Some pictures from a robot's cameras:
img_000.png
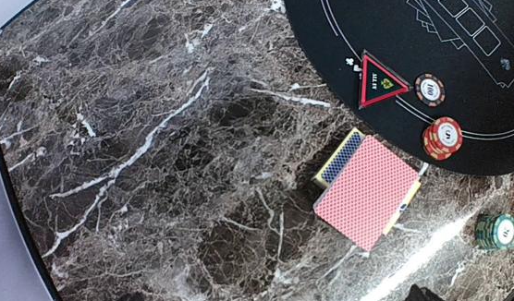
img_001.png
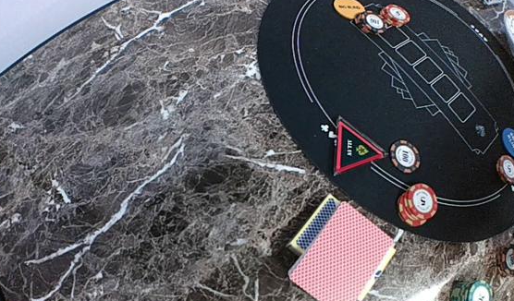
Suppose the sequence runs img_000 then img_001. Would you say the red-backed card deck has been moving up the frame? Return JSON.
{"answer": "no"}

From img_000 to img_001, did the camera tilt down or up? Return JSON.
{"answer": "up"}

